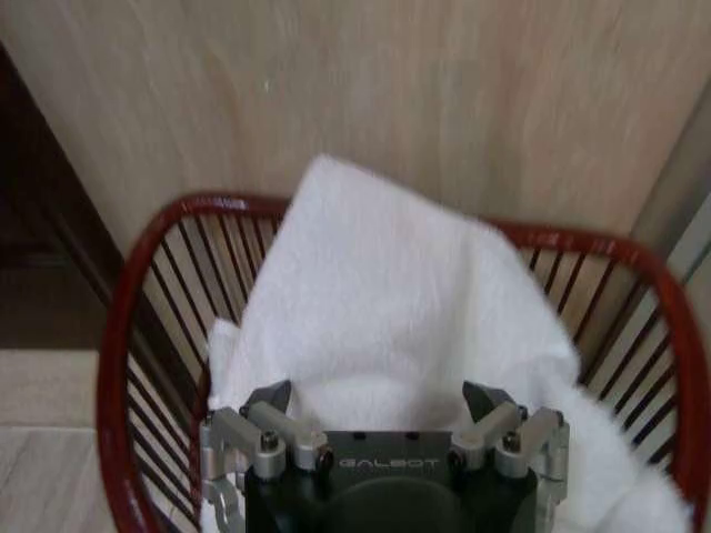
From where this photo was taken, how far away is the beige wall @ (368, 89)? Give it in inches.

about 10.7 inches

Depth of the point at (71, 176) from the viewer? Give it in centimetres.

about 31.9 centimetres

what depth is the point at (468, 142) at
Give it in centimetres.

about 29.6 centimetres

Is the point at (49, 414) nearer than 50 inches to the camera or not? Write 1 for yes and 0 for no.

1

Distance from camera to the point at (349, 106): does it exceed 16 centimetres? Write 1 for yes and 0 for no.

1

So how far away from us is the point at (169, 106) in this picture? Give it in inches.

about 11.1 inches

